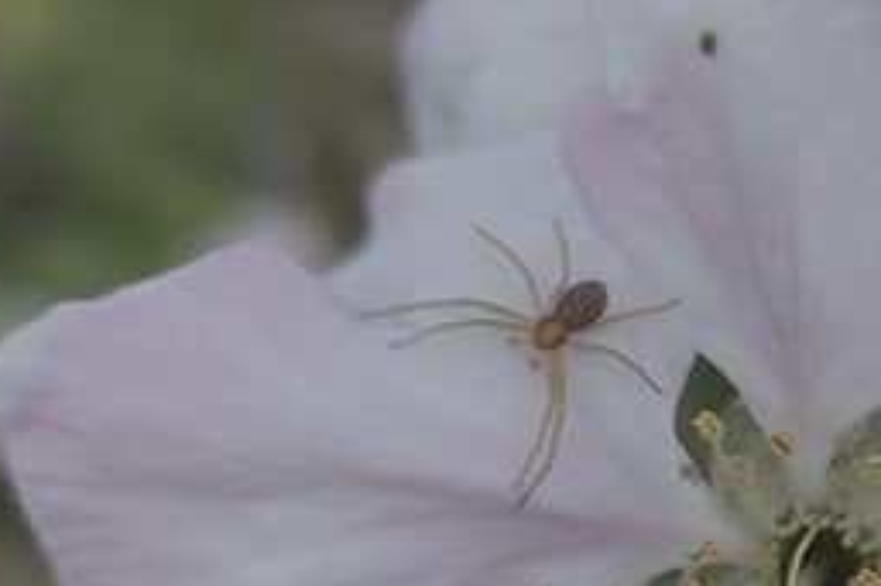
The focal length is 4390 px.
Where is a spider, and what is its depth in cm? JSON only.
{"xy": [536, 337], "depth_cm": 15.1}
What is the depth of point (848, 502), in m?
0.156
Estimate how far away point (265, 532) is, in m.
0.150
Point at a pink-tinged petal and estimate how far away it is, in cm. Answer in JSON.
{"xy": [851, 83], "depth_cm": 14.5}
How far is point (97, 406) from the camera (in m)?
0.147
